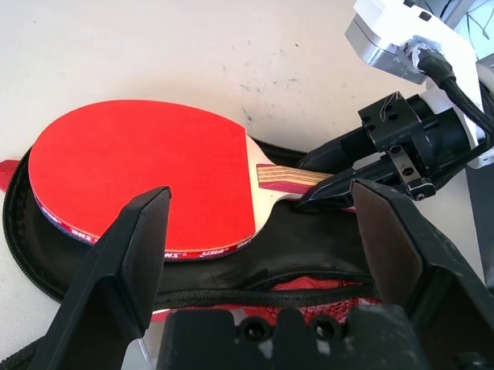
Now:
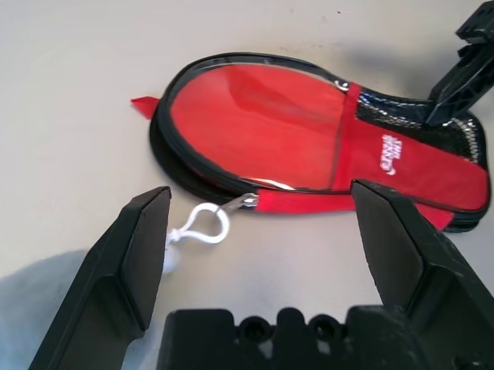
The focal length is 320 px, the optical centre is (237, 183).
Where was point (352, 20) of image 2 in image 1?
[309, 53]
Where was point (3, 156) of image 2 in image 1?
out of view
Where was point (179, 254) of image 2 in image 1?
hidden
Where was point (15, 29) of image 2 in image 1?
out of view
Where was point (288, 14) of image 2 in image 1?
[248, 46]
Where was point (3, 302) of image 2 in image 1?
out of view
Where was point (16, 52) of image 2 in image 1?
out of view
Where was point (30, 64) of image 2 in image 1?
out of view
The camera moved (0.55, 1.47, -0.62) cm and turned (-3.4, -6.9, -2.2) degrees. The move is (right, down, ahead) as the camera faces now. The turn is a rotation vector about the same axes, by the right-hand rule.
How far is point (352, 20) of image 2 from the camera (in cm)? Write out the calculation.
Match in image 1: (309, 53)
Lens distortion: small
With the camera's turn undone = (309, 53) rotated by (3.4, 6.9, 2.2) degrees = (359, 29)
Shift in y = 29 − 20 = 9 px, too small to triangulate
Estimated depth ≈ 41.6 cm
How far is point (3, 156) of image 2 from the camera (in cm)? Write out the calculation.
Match in image 1: out of view, so can't triangulate
Estimated depth ≈ 23.4 cm
